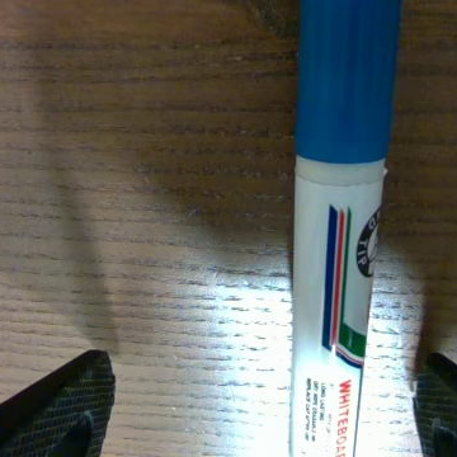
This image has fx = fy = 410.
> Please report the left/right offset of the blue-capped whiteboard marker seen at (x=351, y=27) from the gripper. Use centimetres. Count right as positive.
+1.3
